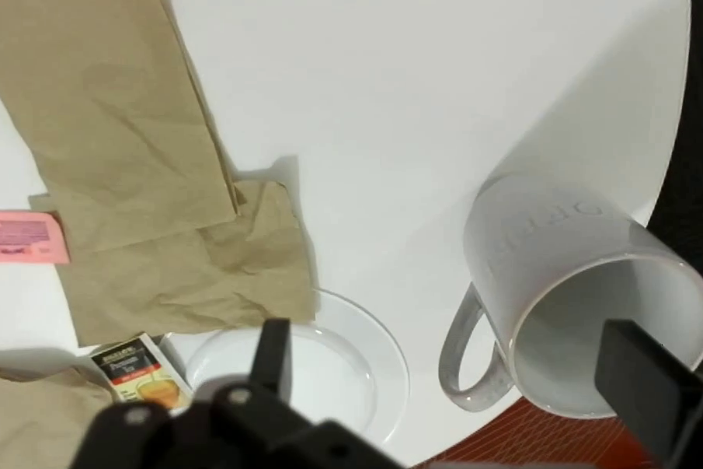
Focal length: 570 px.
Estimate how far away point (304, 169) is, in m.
0.326
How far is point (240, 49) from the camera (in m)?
0.295
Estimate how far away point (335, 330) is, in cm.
37.9
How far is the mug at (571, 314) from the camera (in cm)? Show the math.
Physical size ≈ 9.6 cm
Opposite edges: (530, 401), (622, 211)
Apparent size = √((622 - 530)² + (401 - 211)²) = 211 px
Depth = focal length · physical size / apparent size = 570 · 9.6 / 211 = 25.9 cm
